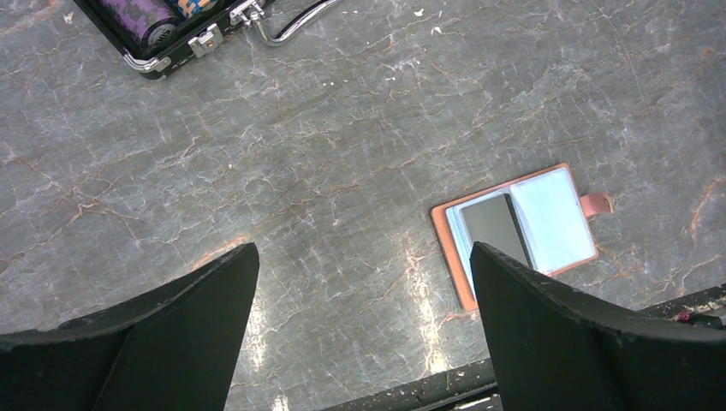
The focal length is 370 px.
Operator: Looking at the gripper, is the brown bifold card holder located at (x=525, y=216) off to its left or its right? Reply in plain English.
Robot: Right, that's it.
Operator: How far off is the brown bifold card holder located at (x=525, y=216) from whoever took this picture? Report lengths in metres. Reply in plain English.
Robot: The camera is 0.366 m from the brown bifold card holder located at (x=525, y=216).
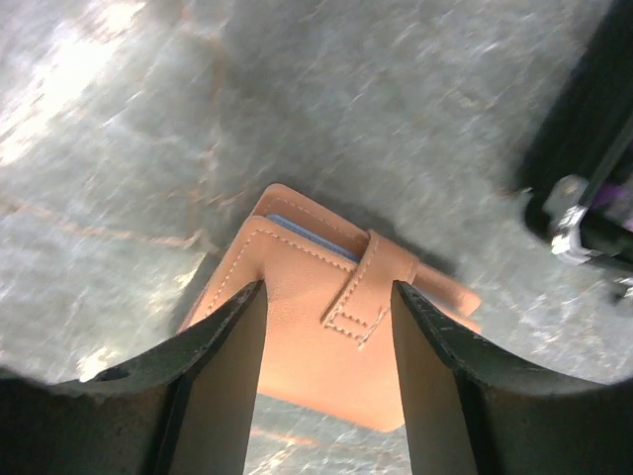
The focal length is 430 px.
Operator: How far off is the brown folding card holder located at (x=327, y=371) from whoever took this picture? Report lengths in metres. Reply in plain English.
Robot: The camera is 0.169 m from the brown folding card holder located at (x=327, y=371).
